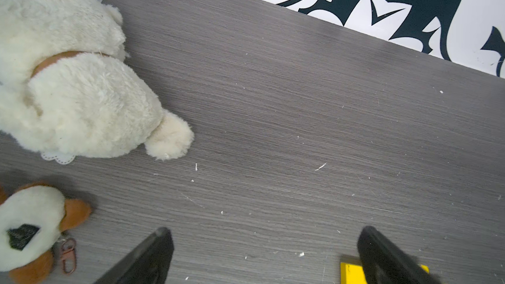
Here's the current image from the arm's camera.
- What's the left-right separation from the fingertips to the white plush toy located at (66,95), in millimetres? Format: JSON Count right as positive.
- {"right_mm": -178}
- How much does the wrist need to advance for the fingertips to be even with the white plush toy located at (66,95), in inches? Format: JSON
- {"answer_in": 4.4}
